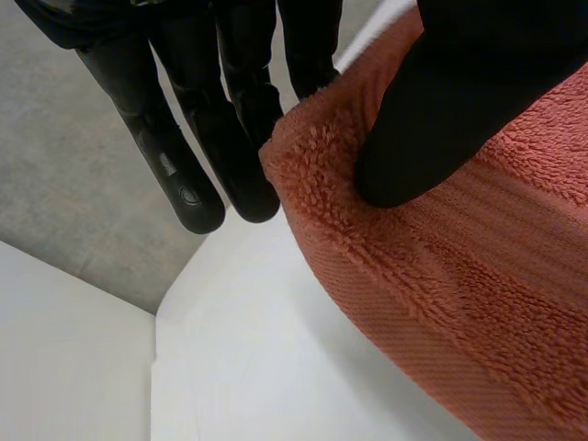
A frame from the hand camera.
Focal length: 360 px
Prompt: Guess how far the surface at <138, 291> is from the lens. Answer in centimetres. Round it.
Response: It's 63 centimetres away.

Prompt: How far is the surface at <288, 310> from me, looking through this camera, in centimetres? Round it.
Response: The surface at <288, 310> sits about 31 centimetres away.

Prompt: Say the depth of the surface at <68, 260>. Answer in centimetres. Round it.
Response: Its depth is about 58 centimetres.

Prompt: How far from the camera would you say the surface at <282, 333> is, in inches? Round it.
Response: The surface at <282, 333> sits about 12 inches away.

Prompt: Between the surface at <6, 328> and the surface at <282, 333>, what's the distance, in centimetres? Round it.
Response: Around 31 centimetres, point to point.

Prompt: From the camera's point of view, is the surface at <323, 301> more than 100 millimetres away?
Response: yes

